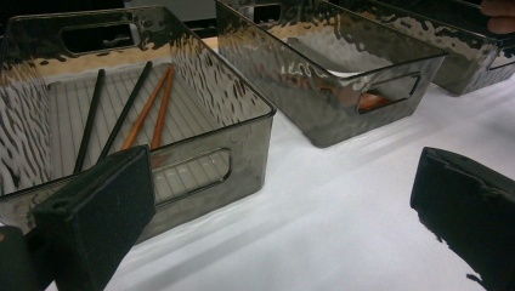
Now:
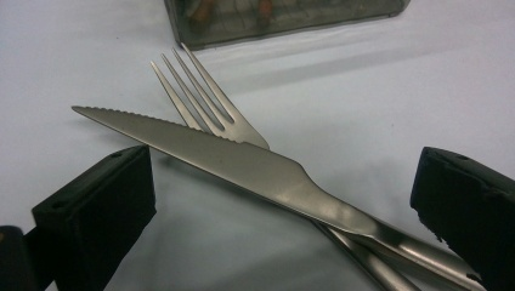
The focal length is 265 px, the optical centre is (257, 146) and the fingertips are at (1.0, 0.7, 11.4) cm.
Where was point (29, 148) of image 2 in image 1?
out of view
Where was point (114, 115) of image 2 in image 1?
out of view
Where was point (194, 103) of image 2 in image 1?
out of view
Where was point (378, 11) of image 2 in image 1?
[240, 193]
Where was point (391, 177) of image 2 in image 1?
out of view
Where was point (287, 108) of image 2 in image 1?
out of view
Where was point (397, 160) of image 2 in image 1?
out of view
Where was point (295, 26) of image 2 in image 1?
[169, 225]
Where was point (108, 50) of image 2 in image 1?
out of view
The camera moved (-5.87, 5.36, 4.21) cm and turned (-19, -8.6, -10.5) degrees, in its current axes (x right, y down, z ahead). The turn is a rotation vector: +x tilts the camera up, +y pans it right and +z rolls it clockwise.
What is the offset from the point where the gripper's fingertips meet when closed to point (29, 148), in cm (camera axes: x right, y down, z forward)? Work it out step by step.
In image 1: out of view, so can't triangulate
Depth ≈ 11.9 cm
Right of the camera ≈ -10.4 cm
Down from the camera ≈ 0.1 cm
Offset = (right, down, depth) - fingertips = (-10.4, 0.1, 11.9) - (1.0, 0.7, 11.4) = (-11.4, -0.6, 0.5) cm
Between the fingers? no
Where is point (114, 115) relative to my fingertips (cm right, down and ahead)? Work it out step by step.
In image 1: out of view, so can't triangulate
Depth ≈ 10.9 cm
Right of the camera = (x - centre x) × depth / focal length = (114 - 257) × 10.9 / 265 = -5.9 cm
Down from the camera = (y - centre y) × depth / focal length = (115 - 146) × 10.9 / 265 = -1.3 cm
Offset = (right, down, depth) - fingertips = (-5.9, -1.3, 10.9) - (1.0, 0.7, 11.4) = (-6.9, -2.0, -0.5) cm
Between the fingers? no
